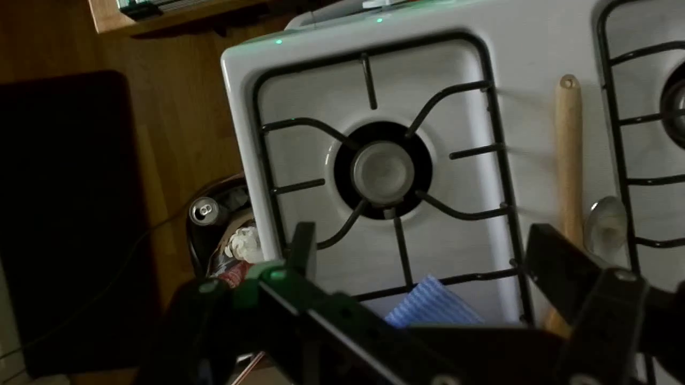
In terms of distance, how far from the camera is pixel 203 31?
1.28 metres

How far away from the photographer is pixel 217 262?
681mm

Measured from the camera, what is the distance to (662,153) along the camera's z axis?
1.294 feet

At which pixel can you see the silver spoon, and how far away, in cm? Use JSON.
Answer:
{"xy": [606, 228], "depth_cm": 37.2}

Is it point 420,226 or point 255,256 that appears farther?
point 255,256

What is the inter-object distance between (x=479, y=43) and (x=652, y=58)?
17.5cm

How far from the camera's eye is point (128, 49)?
130.0 centimetres

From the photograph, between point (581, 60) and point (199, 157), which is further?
point (199, 157)

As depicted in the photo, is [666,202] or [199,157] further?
[199,157]

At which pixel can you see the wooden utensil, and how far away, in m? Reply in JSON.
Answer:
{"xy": [569, 161], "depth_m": 0.366}

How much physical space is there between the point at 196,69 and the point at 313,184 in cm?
108.5

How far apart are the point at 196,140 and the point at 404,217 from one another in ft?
3.56

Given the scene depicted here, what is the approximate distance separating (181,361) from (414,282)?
34.7cm

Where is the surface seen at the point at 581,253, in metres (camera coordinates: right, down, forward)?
(0.078, 0.020, 0.130)

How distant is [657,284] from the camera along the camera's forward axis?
1.303 ft

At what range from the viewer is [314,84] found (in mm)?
392

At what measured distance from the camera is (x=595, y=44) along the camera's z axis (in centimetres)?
36.9

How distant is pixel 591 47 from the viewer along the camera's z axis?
0.37 metres

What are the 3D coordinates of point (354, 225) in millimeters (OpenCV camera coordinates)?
(9, 32, 403)
